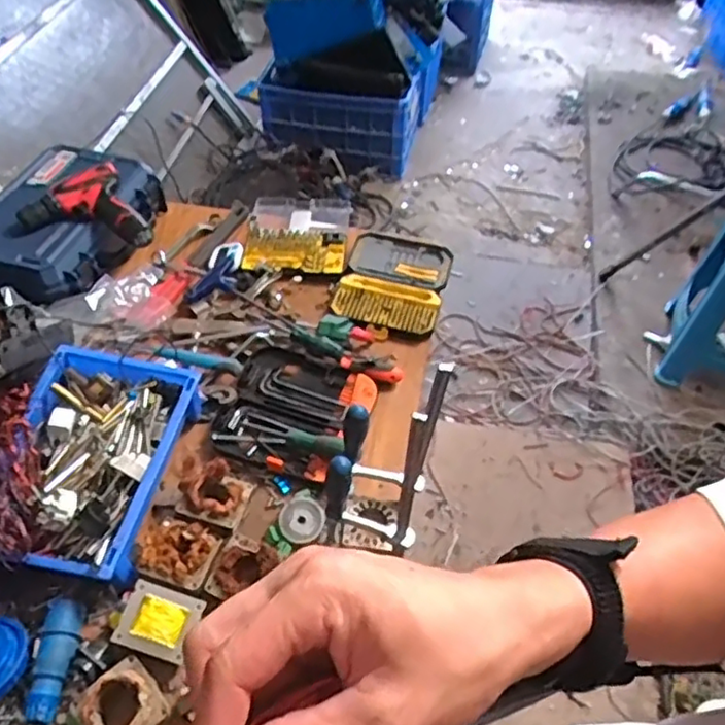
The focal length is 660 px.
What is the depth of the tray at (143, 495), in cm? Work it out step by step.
Edges: (123, 356), (77, 576)
Actual span ≈ 30.2 cm
Span in pixels = √((123 - 77)² + (576 - 356)²) = 225 px
Depth = focal length · actual span / span in pixels = 660 · 30.2 / 225 = 88.6 cm
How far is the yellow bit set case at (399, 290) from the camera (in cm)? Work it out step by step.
Edges: (335, 287), (439, 313)
Actual span ≈ 19.4 cm
Span in pixels = √((439 - 335)² + (313 - 287)²) = 107 px
Depth = focal length · actual span / span in pixels = 660 · 19.4 / 107 = 119.7 cm
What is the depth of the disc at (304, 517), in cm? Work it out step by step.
Edges: (302, 495), (302, 545)
Actual span ≈ 6.7 cm
Span in pixels = 545 - 495 = 50 px
Depth = focal length · actual span / span in pixels = 660 · 6.7 / 50 = 88.4 cm
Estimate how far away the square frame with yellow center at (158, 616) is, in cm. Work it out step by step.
Edges: (130, 594), (199, 619)
Actual span ≈ 8.6 cm
Span in pixels = √((199 - 130)² + (619 - 594)²) = 73 px
Depth = focal length · actual span / span in pixels = 660 · 8.6 / 73 = 77.8 cm
